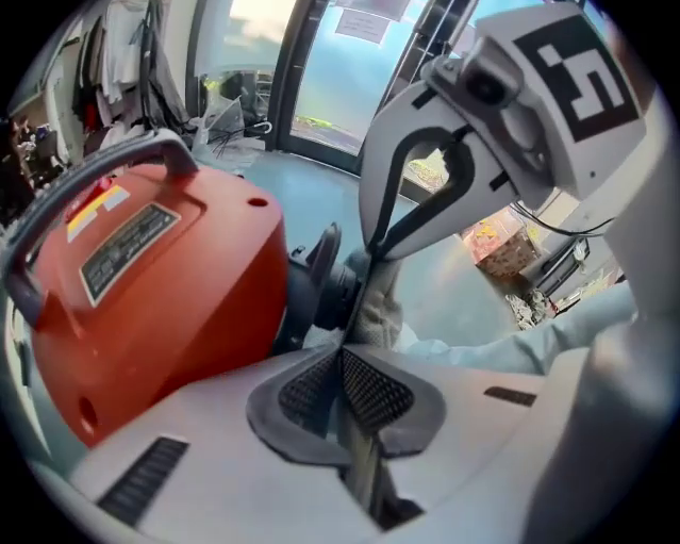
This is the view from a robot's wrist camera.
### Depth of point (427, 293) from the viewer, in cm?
74.5

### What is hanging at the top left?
Clothes

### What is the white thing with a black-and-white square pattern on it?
It is part of a gripper with a marker on it.

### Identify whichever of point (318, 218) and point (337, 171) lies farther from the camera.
point (337, 171)

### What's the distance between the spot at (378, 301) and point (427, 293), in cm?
75.5

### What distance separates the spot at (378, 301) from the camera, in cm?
11.5

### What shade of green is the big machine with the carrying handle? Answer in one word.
Orange

